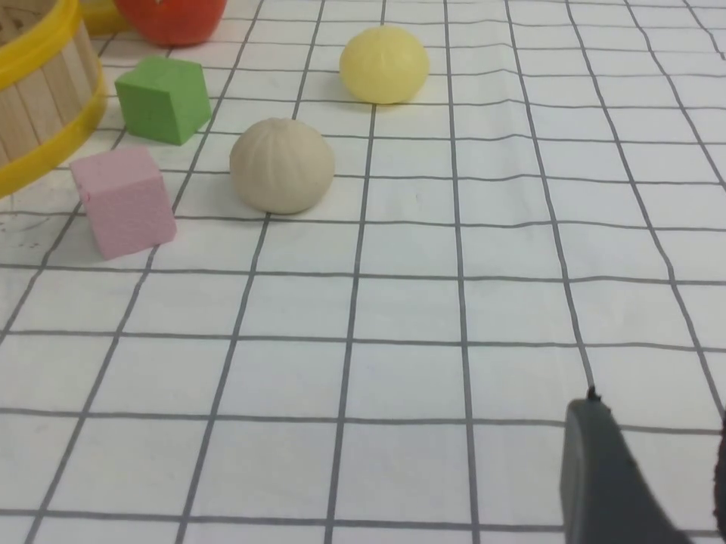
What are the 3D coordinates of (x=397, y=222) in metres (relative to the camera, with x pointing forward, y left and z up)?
(0.347, -0.017, 0.025)

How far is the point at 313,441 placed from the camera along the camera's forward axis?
252mm

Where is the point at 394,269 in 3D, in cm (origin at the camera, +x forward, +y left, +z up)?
(32.0, -1.5, 0.1)

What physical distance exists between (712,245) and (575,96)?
0.152 metres

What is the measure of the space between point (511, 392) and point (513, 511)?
0.050m

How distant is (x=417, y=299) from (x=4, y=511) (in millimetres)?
174

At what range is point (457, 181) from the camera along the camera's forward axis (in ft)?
1.219

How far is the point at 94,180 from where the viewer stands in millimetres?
314

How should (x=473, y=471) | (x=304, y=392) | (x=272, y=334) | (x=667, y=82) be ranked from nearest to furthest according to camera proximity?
(x=473, y=471) → (x=304, y=392) → (x=272, y=334) → (x=667, y=82)

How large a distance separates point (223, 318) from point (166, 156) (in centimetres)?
13.6

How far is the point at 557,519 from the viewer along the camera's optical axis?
8.86 inches

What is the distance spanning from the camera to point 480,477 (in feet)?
0.782

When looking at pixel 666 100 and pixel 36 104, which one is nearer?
pixel 36 104

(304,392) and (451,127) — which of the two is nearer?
(304,392)

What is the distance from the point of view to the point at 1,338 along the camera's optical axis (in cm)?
29.5

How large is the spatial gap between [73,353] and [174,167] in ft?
0.442

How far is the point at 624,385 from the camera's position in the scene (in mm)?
266

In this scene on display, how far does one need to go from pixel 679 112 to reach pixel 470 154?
0.461 ft

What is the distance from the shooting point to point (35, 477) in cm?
24.5

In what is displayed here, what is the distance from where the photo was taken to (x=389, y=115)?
424mm

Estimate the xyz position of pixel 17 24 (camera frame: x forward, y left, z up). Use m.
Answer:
(0.463, 0.224, 0.161)

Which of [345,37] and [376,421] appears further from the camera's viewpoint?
[345,37]

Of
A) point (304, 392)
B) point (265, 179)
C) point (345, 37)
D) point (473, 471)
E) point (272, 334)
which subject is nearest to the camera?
point (473, 471)
